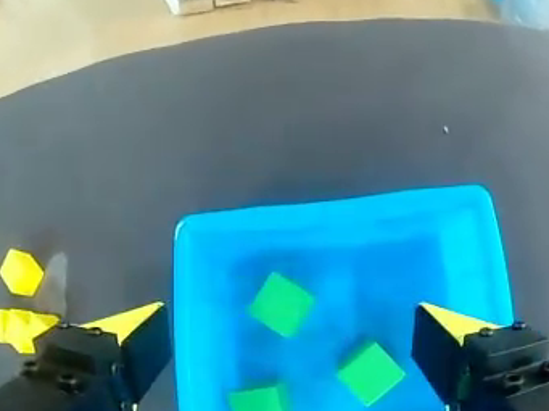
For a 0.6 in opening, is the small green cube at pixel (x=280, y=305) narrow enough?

no

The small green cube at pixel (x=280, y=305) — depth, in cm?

It's 19.7 cm away.

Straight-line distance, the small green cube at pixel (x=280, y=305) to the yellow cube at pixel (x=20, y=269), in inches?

Best guess: 9.6 in.

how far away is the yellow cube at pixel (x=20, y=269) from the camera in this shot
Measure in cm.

I'd say 22.1 cm.

